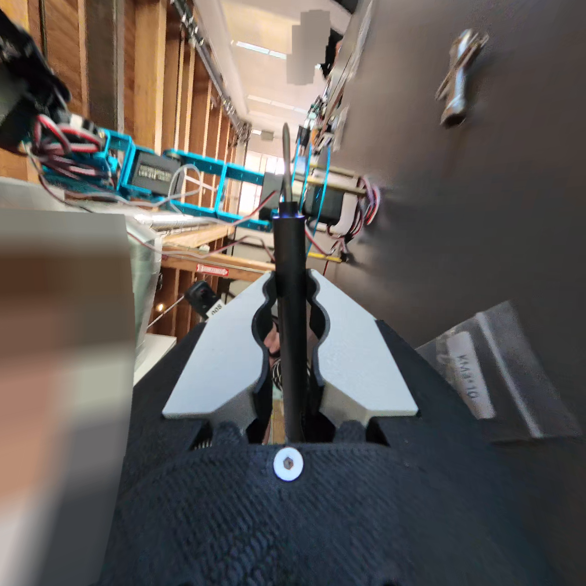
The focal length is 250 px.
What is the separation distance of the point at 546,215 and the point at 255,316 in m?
0.101

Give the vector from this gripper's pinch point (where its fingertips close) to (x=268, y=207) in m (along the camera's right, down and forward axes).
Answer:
(-0.022, -0.070, 0.088)

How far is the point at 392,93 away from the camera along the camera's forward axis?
0.725 ft

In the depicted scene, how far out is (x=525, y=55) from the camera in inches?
3.66

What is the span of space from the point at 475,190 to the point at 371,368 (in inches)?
3.60

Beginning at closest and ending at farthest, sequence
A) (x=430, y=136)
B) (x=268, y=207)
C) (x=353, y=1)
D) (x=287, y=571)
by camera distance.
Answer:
(x=287, y=571) → (x=430, y=136) → (x=268, y=207) → (x=353, y=1)

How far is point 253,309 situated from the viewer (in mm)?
101

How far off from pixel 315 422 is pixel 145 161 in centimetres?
27.7

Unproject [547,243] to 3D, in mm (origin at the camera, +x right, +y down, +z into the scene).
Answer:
(77, -15, 74)

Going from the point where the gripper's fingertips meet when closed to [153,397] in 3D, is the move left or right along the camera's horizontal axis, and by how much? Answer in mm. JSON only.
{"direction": "left", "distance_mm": 37}

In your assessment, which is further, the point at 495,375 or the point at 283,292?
the point at 283,292

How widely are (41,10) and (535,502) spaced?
3.891 metres

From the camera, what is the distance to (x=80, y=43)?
8.358 ft

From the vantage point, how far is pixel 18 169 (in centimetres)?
195.6

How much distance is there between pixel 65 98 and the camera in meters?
0.165

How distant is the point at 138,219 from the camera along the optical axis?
298.0 cm

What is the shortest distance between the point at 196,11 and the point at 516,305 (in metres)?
6.252

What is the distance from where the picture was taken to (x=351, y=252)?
9.99 inches

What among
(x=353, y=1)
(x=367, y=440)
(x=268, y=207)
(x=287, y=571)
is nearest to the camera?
(x=287, y=571)

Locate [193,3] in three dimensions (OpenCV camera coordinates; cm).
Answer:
(-156.2, -456.5, 387.7)

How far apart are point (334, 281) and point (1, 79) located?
0.952 ft

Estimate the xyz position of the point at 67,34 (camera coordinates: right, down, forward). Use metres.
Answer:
(-2.194, -2.516, 2.397)

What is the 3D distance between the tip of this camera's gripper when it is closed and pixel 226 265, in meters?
3.571

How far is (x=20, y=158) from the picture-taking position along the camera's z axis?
1.936 metres

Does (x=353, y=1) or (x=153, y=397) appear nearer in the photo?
(x=153, y=397)

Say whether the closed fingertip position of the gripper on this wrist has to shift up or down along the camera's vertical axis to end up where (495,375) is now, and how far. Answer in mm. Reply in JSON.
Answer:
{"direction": "down", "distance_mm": 41}

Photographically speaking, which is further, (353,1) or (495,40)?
(353,1)
